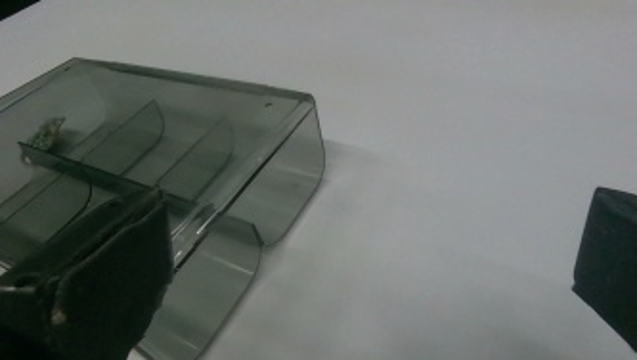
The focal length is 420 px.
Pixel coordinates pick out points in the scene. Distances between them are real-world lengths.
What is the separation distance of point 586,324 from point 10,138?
30.6 cm

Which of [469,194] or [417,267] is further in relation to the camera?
[469,194]

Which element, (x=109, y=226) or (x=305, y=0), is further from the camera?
(x=305, y=0)

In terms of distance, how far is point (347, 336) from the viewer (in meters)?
0.16

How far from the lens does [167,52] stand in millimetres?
369

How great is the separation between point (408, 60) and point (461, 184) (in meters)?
0.12

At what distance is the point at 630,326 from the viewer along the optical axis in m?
0.07

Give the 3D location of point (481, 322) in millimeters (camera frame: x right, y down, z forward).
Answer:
(61, 54, 154)

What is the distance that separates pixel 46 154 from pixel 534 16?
1.124 ft

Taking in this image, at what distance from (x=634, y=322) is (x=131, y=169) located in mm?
252

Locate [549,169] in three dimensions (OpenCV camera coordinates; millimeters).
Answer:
(113, -5, 199)

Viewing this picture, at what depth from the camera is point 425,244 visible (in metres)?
0.18

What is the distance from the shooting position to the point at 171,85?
24.2cm

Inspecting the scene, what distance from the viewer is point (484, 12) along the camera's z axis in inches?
12.67

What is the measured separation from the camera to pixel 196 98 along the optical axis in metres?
0.24

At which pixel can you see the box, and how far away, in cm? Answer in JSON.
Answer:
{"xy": [136, 169], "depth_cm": 25.4}

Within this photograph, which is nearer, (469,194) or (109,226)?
(109,226)

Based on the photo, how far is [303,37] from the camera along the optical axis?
0.34 metres
